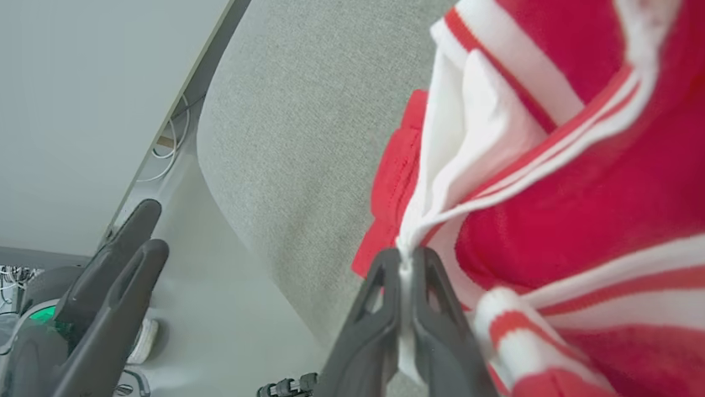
[request] The surface at (47, 221) or the surface at (377, 127), which one's closer?
[reply] That would be the surface at (377, 127).
[request] Find which of the surface at (370, 382) and the surface at (242, 372) lies farther from the camera.
[reply] The surface at (242, 372) lies farther out.
[request] I wonder if the surface at (329, 52) is further away from the camera than the surface at (453, 370). (yes/no)
[reply] yes
